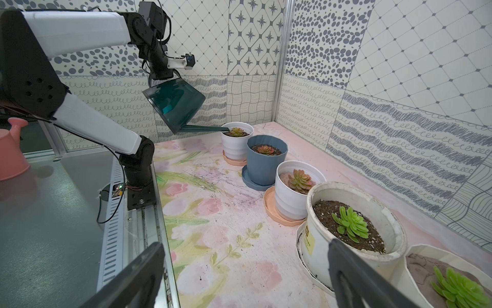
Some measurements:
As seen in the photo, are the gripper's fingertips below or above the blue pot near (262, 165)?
Below
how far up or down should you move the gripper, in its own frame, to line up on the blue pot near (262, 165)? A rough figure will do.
Down by 186 mm
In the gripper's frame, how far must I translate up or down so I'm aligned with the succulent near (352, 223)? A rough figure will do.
Down by 175 mm
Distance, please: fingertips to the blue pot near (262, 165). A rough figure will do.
About 438 mm
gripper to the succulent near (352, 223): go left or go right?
Right
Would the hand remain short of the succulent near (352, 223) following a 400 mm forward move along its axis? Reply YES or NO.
NO
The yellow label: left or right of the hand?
Right
